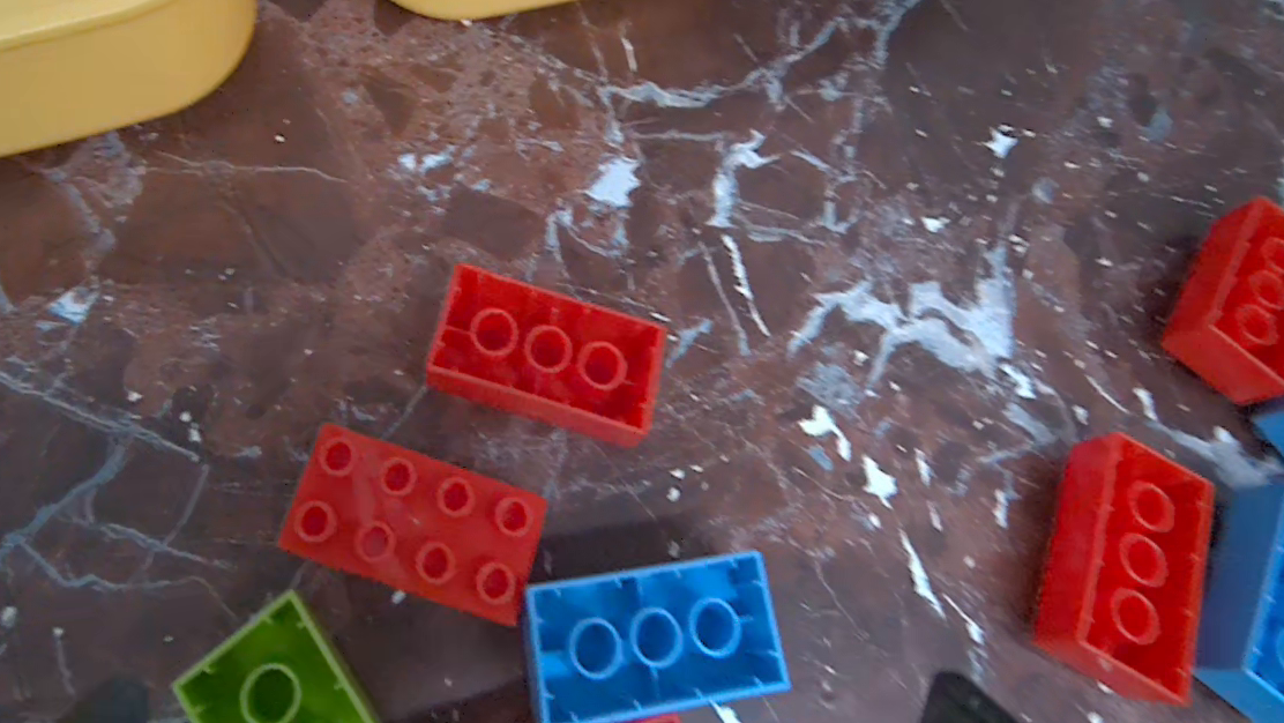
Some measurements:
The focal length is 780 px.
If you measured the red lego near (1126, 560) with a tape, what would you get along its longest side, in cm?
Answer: Estimated 6.7 centimetres.
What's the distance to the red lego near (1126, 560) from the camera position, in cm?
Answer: I'd say 22.7 centimetres.
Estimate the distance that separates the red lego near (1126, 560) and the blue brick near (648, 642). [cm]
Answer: 14.5 centimetres
